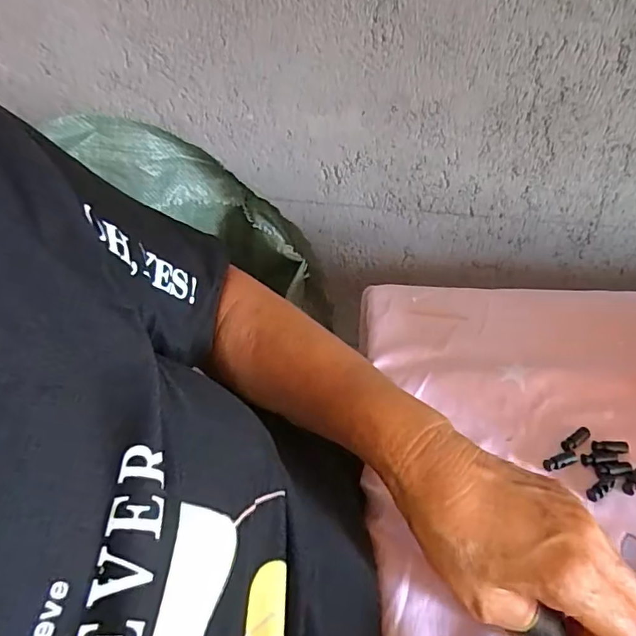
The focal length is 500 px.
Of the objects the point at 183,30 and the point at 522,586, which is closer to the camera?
the point at 522,586

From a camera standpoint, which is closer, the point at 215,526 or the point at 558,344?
the point at 215,526

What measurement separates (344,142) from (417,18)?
18.3cm

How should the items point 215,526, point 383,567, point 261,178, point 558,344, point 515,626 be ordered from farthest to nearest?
point 261,178 > point 558,344 > point 383,567 > point 515,626 > point 215,526

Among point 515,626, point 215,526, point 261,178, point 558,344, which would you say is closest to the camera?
point 215,526

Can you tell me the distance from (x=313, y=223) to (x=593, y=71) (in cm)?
43.6

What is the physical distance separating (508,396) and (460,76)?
16.76 inches

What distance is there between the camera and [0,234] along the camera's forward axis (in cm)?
20.5

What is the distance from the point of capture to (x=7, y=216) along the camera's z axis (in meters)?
0.209

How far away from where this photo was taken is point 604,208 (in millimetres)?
692

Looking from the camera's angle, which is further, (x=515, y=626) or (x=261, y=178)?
(x=261, y=178)

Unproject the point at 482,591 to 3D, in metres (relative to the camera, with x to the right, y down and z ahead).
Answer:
(0.080, 0.129, 0.242)

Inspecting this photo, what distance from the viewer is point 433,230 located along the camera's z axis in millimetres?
756

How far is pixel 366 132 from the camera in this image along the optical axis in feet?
2.195

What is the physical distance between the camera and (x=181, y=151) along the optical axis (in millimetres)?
580

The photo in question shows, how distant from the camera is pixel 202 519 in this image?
0.219 m

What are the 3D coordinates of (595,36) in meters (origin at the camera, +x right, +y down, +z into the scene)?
(0.338, -0.344, 0.553)

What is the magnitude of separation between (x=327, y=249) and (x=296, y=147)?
0.174 meters

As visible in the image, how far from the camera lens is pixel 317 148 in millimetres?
693

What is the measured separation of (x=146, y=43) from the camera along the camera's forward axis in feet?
2.062

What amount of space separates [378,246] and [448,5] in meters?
0.351

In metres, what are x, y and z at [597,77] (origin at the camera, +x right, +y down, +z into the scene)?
(0.357, -0.307, 0.582)

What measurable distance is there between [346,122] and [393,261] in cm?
23.7
